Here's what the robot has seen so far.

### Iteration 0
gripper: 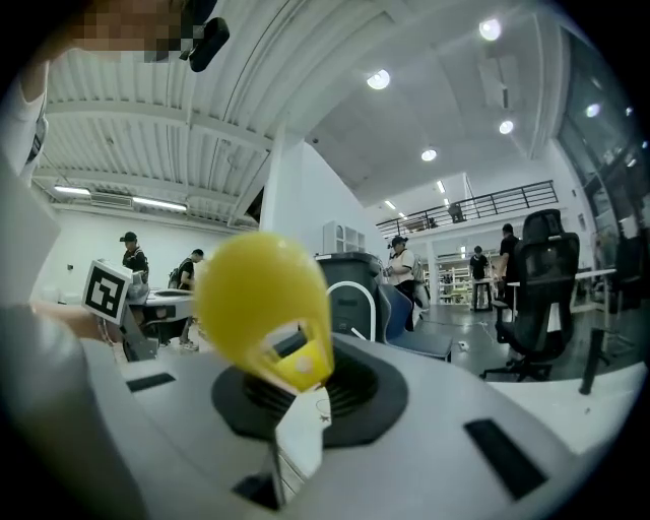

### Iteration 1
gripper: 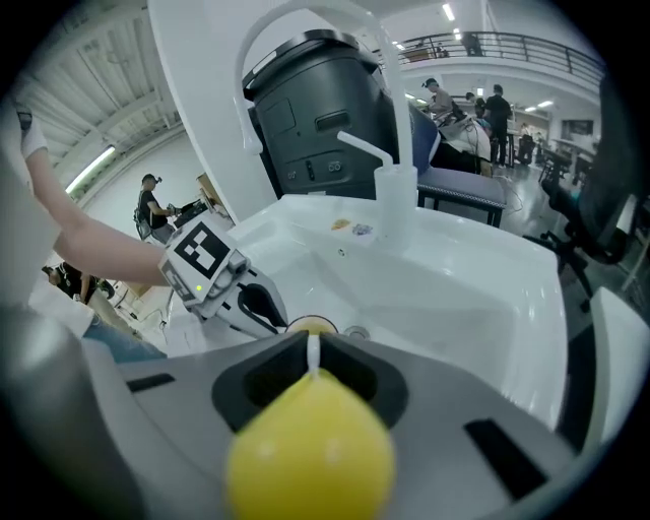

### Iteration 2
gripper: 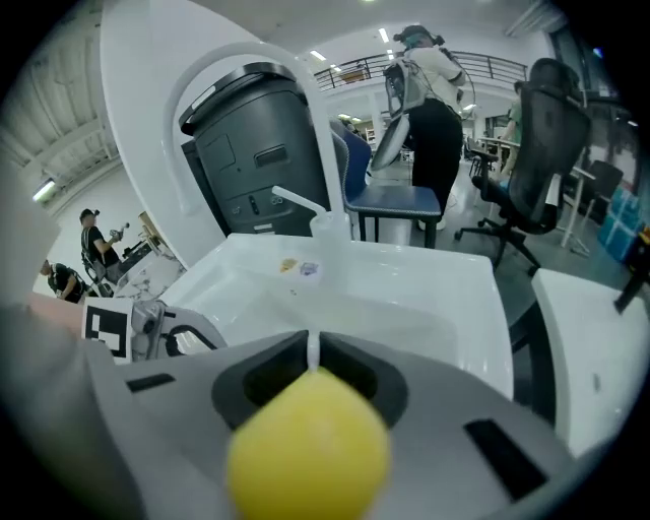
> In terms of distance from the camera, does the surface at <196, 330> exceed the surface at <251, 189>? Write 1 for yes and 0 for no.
0
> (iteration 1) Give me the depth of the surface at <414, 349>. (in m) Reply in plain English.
Relative to the camera, the surface at <414, 349> sits at a depth of 0.23 metres.
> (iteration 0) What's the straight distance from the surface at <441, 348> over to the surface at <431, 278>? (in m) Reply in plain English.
From the surface at <441, 348> to the surface at <431, 278> it is 4.49 metres.
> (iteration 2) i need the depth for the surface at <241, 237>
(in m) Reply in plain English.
The range from the camera to the surface at <241, 237> is 0.48 metres.
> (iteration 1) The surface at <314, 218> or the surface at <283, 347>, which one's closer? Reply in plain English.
Of the surface at <283, 347> and the surface at <314, 218>, the camera is closer to the surface at <283, 347>.
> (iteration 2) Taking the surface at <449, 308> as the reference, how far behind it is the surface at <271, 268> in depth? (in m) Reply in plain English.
With the surface at <449, 308> set to zero depth, the surface at <271, 268> sits at 0.18 metres.
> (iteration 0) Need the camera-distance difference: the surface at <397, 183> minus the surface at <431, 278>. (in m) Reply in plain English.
The range offset of the surface at <397, 183> beyond the surface at <431, 278> is 1.03 metres.
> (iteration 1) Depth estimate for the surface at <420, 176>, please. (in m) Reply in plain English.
The distance from the camera to the surface at <420, 176> comes out to 0.55 metres.
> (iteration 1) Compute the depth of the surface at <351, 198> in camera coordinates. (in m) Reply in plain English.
Relative to the camera, the surface at <351, 198> sits at a depth of 0.34 metres.
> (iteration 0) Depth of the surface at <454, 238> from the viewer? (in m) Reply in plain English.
The surface at <454, 238> has a depth from the camera of 3.85 metres.
